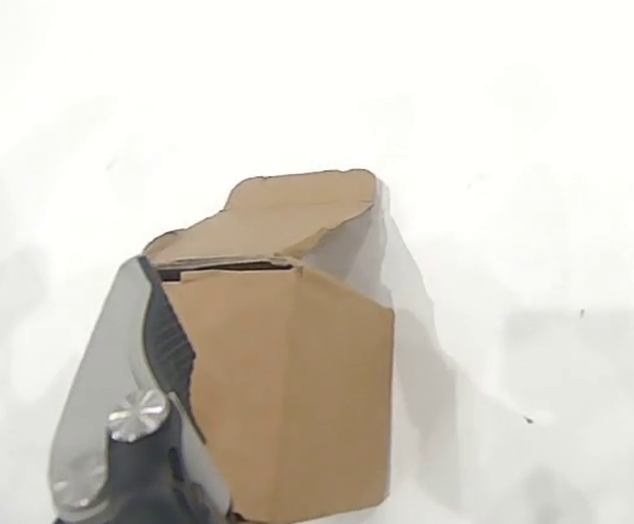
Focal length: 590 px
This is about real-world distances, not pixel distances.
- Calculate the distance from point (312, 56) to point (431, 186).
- 11.5 centimeters
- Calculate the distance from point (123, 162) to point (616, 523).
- 32.6 centimeters
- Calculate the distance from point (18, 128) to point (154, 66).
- 11.8 centimeters
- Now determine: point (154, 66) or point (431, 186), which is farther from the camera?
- Point (154, 66)
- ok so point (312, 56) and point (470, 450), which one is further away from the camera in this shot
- Point (312, 56)
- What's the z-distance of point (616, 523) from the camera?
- 19.9 centimeters
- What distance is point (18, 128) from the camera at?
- 43.8 centimeters
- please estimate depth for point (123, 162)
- 37.7 centimeters
